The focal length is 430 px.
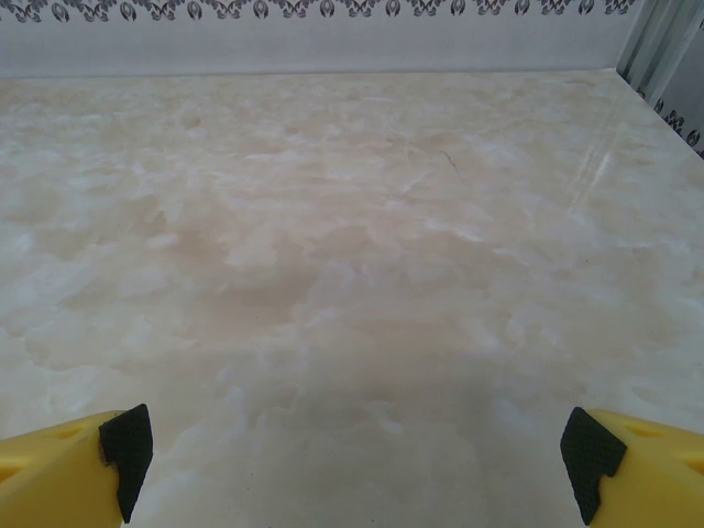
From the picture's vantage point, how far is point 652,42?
1.305ft

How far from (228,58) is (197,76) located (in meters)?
0.040

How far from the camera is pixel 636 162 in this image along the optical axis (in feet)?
0.983

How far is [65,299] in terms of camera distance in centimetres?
21.9

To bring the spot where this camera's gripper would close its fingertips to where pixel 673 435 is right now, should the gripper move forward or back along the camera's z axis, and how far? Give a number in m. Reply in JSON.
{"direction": "back", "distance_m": 0.017}

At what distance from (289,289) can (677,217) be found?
23.7 cm

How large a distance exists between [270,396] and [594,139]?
0.296 metres

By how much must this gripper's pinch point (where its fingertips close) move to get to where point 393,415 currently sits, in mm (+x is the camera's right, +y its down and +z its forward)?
(16, 25, 85)

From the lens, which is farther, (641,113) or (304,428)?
(641,113)

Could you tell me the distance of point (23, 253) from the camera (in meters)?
0.241

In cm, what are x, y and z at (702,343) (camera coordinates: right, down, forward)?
(16.5, 3.5, 20.1)

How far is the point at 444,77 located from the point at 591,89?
4.99 inches

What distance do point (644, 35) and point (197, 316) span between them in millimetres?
466

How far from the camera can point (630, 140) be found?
0.319 metres

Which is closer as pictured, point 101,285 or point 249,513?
point 249,513

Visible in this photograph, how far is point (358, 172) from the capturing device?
291mm

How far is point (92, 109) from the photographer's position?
35.0cm

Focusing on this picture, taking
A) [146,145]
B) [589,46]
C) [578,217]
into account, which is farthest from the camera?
[589,46]

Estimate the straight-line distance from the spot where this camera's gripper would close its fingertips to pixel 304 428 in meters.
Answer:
0.089

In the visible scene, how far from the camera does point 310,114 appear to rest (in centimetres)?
34.3

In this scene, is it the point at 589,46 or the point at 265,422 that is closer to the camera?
the point at 265,422

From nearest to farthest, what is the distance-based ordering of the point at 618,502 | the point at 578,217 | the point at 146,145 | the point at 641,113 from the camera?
the point at 618,502 < the point at 578,217 < the point at 146,145 < the point at 641,113

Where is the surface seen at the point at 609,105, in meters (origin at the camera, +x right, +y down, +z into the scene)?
(0.214, -0.136, 0.355)

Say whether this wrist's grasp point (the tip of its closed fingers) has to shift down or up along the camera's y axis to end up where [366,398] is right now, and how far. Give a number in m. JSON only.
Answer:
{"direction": "down", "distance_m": 0.020}

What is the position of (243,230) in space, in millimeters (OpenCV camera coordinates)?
(-63, -22, 253)

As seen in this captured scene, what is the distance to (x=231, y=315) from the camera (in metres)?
0.213

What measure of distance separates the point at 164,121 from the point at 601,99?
14.12 inches
